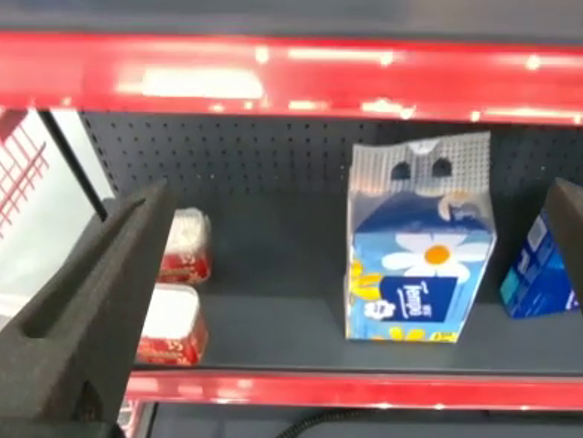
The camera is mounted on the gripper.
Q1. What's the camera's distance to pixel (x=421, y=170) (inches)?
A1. I'd estimate 17.9in.

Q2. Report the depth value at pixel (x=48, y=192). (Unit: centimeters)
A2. 142.8cm.

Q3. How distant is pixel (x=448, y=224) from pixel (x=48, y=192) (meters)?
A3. It's about 1.286m.

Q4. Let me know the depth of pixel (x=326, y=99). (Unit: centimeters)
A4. About 26.1cm from the camera.

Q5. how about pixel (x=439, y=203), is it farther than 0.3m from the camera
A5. Yes

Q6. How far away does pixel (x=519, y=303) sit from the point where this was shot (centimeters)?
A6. It's about 58.5cm away.

